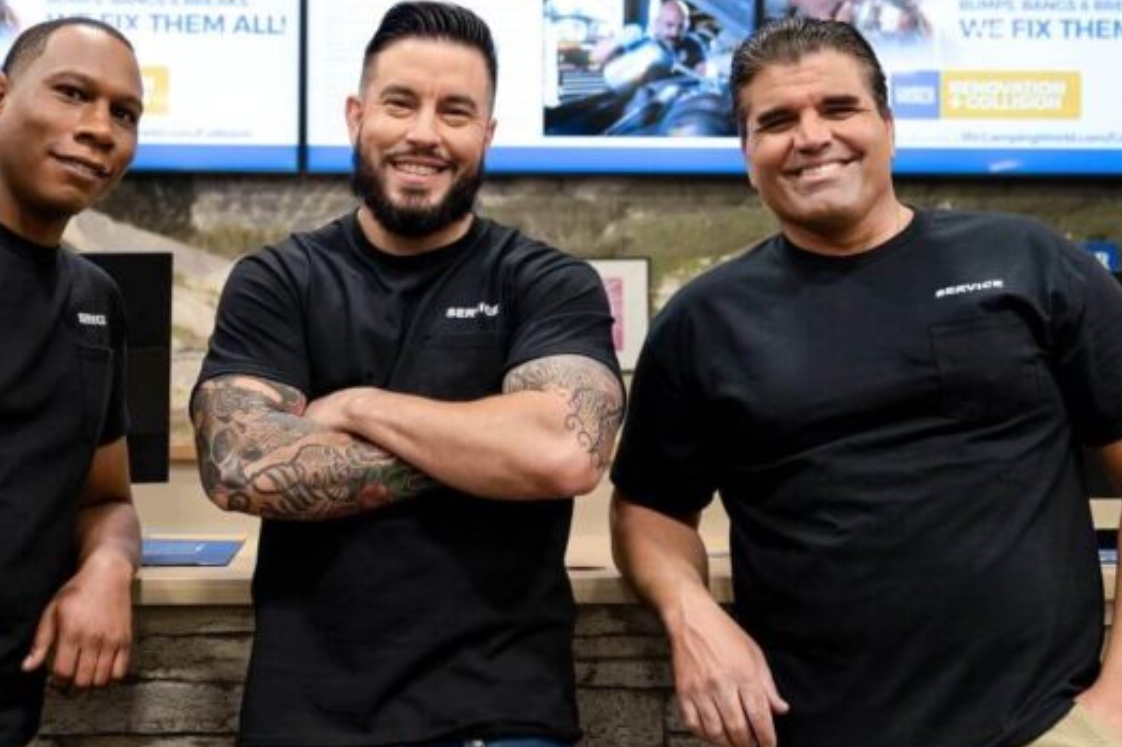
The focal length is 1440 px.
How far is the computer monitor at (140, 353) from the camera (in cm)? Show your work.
Opposite edges: (136, 251), (136, 483)
Actual size ≈ 39.8 cm
Size in the image = 483 − 251 = 232 px
Distance = focal length × actual size / size in the image = 1440 × 39.8 / 232 = 247.0 cm
